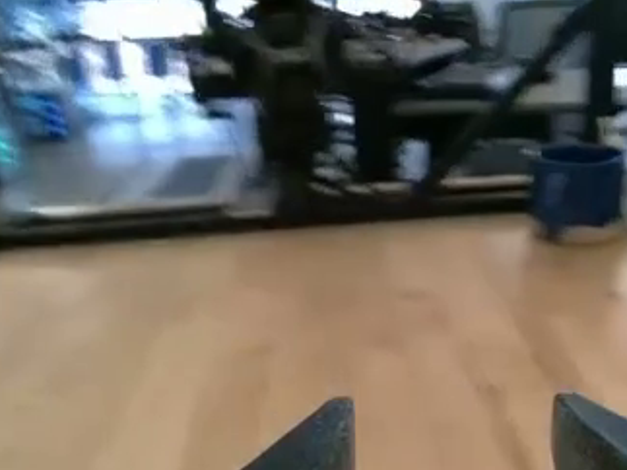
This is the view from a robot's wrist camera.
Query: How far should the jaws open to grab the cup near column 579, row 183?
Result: about 8.7 centimeters
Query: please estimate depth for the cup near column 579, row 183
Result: about 61.2 centimeters
